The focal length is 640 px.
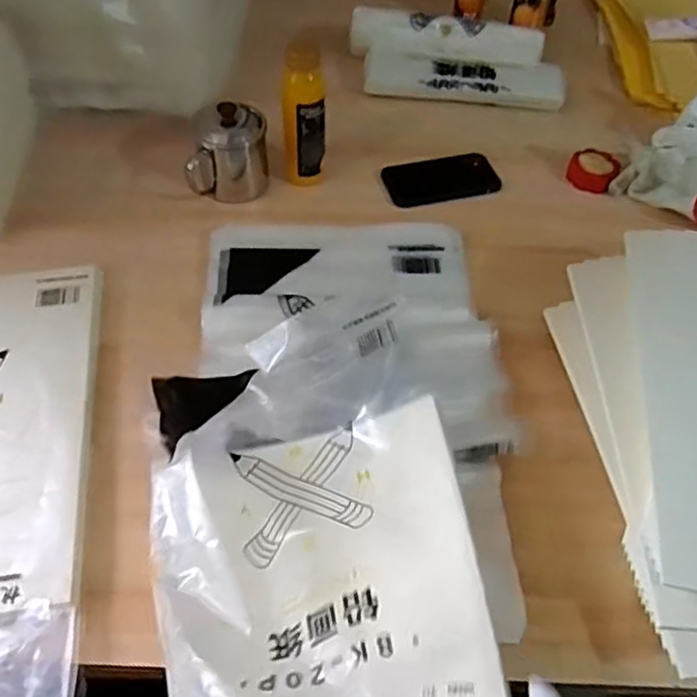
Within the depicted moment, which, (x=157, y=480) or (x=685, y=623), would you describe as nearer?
(x=685, y=623)

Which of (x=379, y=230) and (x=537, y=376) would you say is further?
(x=379, y=230)

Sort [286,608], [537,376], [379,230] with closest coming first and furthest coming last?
[286,608] < [537,376] < [379,230]

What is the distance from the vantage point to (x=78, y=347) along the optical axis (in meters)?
0.65

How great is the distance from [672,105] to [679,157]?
0.464ft

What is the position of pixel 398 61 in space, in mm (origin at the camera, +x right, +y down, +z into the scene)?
(73, -421, 934)

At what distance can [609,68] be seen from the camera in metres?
1.01

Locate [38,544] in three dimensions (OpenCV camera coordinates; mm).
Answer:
(-257, 163, 526)

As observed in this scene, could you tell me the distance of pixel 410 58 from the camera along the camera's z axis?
93.0 cm

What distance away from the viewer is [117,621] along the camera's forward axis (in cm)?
51.6

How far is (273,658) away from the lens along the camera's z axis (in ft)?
1.40

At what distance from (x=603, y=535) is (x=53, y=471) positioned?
488 mm

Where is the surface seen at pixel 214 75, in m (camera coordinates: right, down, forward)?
(-0.184, -0.375, 0.872)

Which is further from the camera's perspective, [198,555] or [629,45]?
[629,45]

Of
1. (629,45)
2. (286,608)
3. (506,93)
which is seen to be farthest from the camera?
(629,45)

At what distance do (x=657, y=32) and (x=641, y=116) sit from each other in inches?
7.27

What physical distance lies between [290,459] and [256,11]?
3.047ft

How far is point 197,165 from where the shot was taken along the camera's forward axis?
29.59 inches

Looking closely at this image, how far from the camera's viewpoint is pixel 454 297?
69.7 centimetres

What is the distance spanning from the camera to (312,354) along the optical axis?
607 millimetres

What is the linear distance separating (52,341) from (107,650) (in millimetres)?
306

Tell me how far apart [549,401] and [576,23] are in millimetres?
779

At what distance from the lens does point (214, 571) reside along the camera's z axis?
1.577 ft
